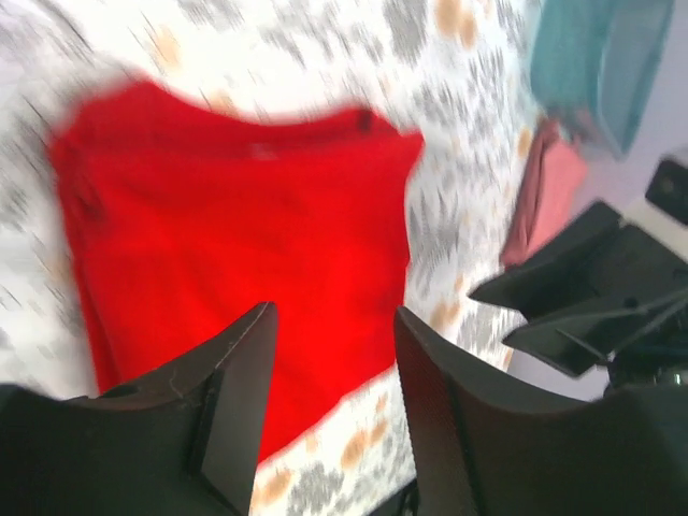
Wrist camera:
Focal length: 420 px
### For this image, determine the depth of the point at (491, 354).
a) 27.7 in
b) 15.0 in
a) 27.7 in

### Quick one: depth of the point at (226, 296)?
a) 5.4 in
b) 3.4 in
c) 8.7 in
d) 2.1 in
c) 8.7 in

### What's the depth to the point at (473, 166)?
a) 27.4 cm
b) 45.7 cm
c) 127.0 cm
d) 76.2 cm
b) 45.7 cm

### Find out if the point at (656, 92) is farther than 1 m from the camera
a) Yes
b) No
b) No

